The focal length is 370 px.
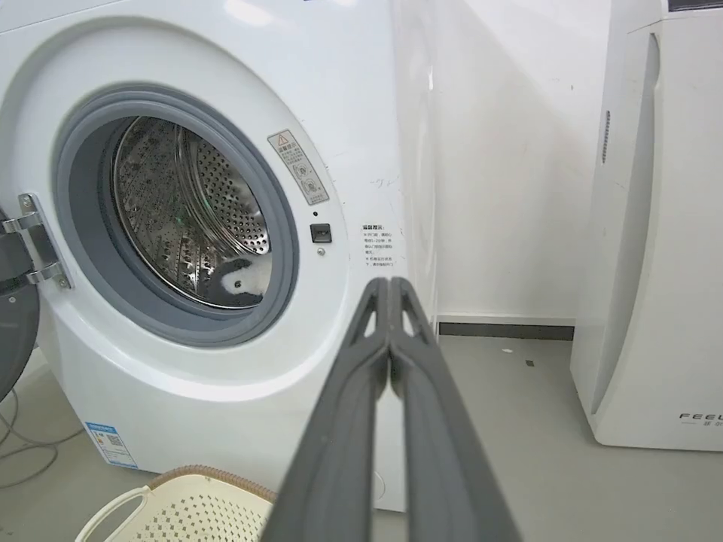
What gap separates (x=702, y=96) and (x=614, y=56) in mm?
158

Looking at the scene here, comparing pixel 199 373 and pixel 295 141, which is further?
pixel 199 373

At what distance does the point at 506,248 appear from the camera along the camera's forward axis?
0.874m

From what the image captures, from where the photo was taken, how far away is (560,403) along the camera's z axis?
0.751 metres

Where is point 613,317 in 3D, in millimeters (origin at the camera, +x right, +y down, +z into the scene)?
(400, 74, 562)

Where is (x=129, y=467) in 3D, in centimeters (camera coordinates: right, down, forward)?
(-43.8, 37.0, 71.1)

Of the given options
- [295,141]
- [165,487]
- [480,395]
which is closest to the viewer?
[295,141]

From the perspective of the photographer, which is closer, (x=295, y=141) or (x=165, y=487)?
(x=295, y=141)

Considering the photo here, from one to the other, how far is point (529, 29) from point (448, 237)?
1.501 feet

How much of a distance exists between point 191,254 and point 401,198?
48.9 centimetres

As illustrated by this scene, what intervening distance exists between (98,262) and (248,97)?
0.347m

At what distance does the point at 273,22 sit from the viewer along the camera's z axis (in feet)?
1.065

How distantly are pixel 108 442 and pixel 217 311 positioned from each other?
1.131ft

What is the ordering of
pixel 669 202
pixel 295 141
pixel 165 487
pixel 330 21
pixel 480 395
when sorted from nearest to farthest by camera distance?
1. pixel 330 21
2. pixel 295 141
3. pixel 669 202
4. pixel 165 487
5. pixel 480 395

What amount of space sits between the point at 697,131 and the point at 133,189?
77.2 cm

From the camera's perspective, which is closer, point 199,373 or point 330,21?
point 330,21

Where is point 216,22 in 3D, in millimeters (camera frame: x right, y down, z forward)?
(-132, -227, 338)

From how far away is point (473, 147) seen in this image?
2.634ft

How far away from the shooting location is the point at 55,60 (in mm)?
411

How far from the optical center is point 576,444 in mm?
663

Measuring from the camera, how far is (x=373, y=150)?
34.7 cm

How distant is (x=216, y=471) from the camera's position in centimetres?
53.9

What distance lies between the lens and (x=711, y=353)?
1.634ft
